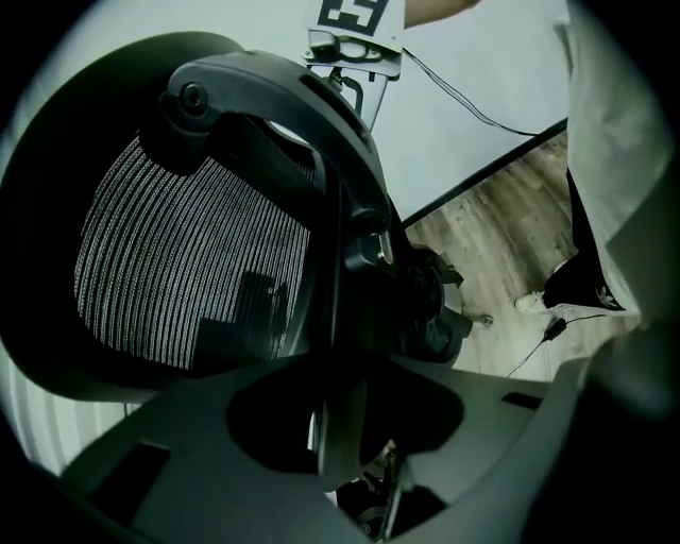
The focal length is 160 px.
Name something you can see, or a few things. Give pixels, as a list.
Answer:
- mesh backrest [192,267]

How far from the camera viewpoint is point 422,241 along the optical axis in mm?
1072
